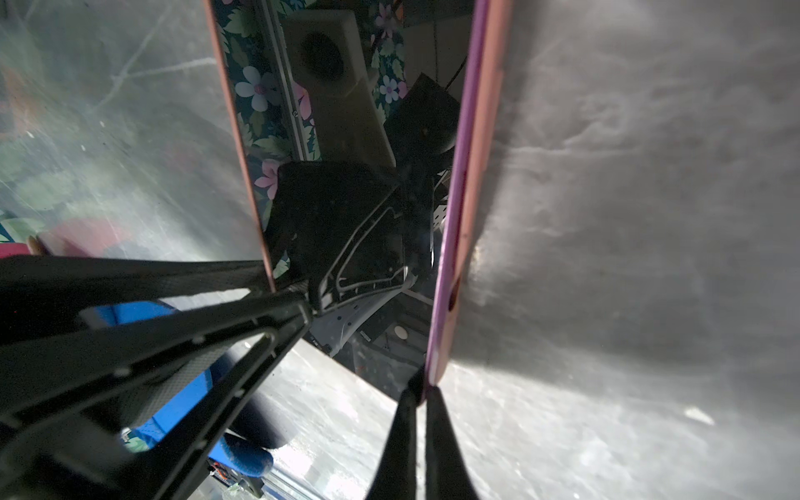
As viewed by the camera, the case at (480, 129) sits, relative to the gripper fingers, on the right.
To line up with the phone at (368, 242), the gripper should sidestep left.
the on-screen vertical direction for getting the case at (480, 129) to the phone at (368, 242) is down
